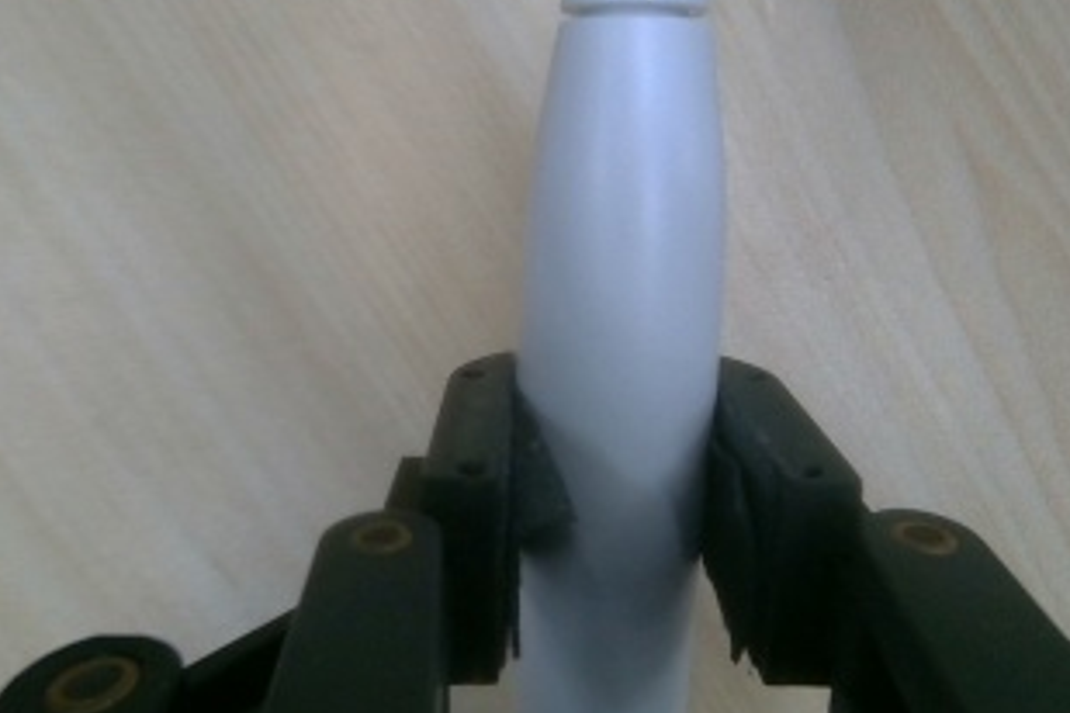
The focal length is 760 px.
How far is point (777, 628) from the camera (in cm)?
7.5
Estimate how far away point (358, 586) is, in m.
0.062
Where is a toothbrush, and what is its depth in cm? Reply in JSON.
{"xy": [625, 230], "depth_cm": 8.0}
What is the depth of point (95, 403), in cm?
14.3
